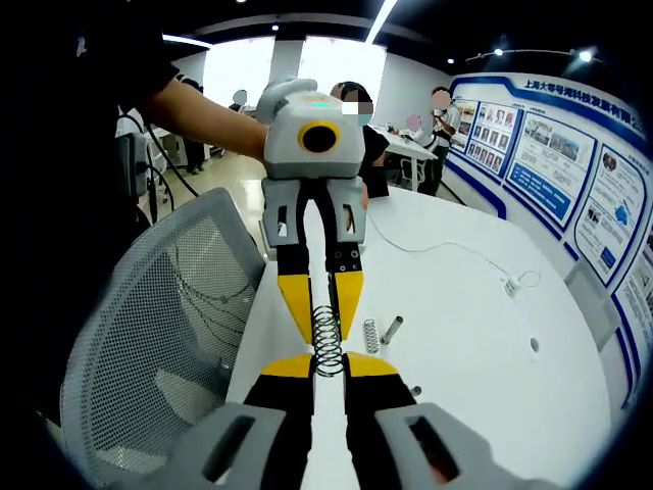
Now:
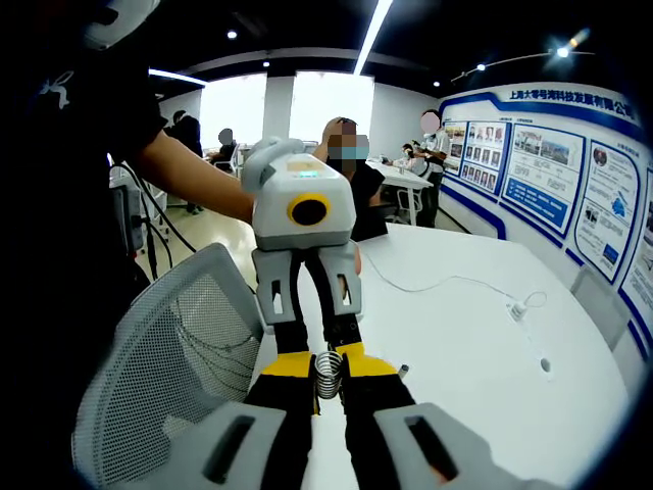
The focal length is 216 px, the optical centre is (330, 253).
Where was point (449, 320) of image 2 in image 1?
[444, 282]
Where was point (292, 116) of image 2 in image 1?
hidden
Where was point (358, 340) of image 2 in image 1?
[359, 268]
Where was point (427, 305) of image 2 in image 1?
[422, 266]
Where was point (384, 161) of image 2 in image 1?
[389, 130]
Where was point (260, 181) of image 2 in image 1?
[274, 110]
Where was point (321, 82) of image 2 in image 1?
[332, 47]
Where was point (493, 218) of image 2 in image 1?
[494, 199]
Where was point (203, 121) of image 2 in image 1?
[207, 83]
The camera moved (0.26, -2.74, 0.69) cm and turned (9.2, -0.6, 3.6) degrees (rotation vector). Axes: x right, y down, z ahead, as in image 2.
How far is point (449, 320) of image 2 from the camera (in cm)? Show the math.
Same point in image 1: (444, 282)
Lens distortion: too large to triangulate
Depth by eye: about 39.0 cm
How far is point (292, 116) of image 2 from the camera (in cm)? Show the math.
Same point in image 1: hidden, so can't triangulate
Depth by eye: about 387.9 cm
